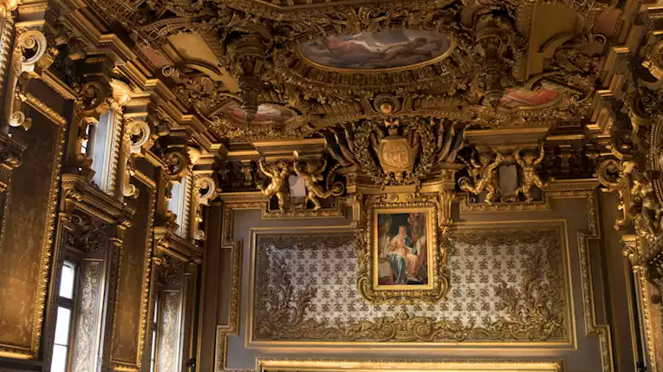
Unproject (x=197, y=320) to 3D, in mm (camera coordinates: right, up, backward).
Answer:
(-3385, -3379, -18861)

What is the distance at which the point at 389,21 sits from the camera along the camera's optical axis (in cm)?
1242

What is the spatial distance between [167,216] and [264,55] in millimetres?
5241

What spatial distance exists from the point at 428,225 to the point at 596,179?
402 centimetres

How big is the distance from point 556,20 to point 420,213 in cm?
705

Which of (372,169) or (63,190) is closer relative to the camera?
(63,190)

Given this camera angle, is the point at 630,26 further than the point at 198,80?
No

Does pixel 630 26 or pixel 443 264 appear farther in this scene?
pixel 443 264

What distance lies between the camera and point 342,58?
1445 centimetres

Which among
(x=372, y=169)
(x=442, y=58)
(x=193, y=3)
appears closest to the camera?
(x=193, y=3)

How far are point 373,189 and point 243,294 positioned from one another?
422cm

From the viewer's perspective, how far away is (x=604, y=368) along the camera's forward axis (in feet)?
56.7

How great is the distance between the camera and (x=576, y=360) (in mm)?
17487

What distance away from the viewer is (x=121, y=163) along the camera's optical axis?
14360mm

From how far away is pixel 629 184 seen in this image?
15.4 meters

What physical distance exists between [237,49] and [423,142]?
6.12 m

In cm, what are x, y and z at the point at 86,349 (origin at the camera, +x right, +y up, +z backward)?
(-449, -298, -1358)

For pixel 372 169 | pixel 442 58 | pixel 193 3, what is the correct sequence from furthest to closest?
pixel 372 169 > pixel 442 58 > pixel 193 3

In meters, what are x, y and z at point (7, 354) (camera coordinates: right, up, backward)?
(-4.66, -2.42, -10.61)

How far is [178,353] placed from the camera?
712 inches

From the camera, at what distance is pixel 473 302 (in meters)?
18.2

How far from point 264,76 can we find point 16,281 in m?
5.87

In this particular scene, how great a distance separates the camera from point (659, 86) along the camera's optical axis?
12.1m
